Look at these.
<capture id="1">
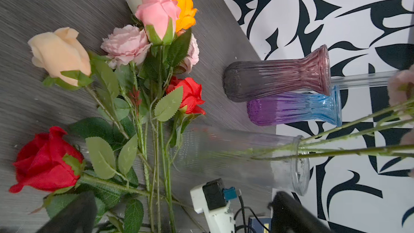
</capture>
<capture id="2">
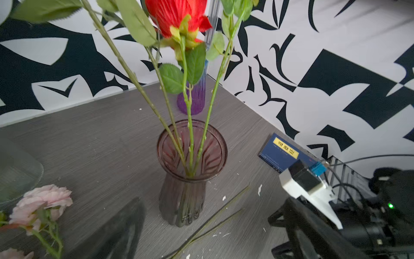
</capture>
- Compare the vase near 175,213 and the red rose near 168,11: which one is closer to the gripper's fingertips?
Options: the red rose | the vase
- the red rose
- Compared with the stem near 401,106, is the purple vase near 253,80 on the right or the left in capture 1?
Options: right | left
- left
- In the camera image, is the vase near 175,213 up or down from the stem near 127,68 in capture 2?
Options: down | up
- down
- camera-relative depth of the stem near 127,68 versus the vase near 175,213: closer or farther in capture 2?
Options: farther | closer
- closer
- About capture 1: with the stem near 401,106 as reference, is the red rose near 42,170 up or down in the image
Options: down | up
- down
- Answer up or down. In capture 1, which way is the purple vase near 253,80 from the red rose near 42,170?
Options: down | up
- up
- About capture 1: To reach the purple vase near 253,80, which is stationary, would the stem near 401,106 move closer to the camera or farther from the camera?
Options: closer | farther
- farther
